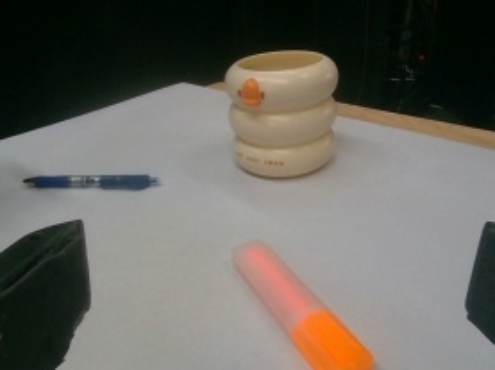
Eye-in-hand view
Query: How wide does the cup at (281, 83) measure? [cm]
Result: ~9 cm
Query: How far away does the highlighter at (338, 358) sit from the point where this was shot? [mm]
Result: ~184 mm
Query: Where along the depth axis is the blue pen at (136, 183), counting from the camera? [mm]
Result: ~378 mm
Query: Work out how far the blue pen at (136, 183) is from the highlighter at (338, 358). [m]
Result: ~0.26 m
